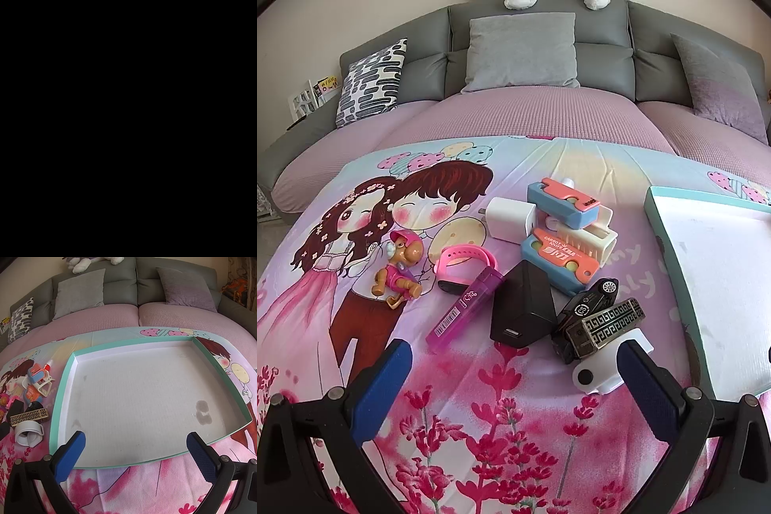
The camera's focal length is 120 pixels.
Judge whether the shallow teal-rimmed tray @ [61, 391] lies more than 40 centimeters away from the camera. Write 1 for yes and 0 for no. 0
Distance of the point at [198, 491] from the lens in cm? Number only. 8.6
Along the viewing direction, how far away is the point at [130, 307] in cm? Number only. 68.1
Measure the straight-line distance from the shallow teal-rimmed tray @ [61, 391] to the point at [124, 309]. (in cm) Number only. 60.0
The point at [46, 361] is less than 20 centimeters from camera, true? Write 1 for yes and 0 for no. 0
quick q: the point at [235, 367] farther from cam than the point at [187, 441]? Write 1 for yes and 0 for no. 1
